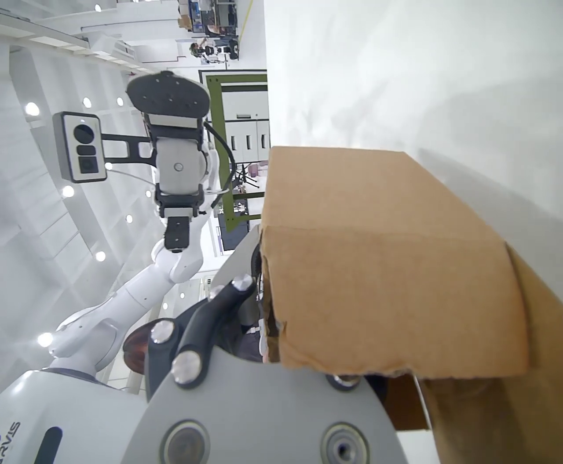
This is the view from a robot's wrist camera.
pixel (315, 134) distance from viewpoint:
28.7 centimeters
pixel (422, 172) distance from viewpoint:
9.9 centimeters
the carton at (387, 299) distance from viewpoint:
5.4 centimeters
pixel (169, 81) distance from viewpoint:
13.7 centimeters
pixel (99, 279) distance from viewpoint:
467.6 centimeters
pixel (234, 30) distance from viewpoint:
421.4 centimeters
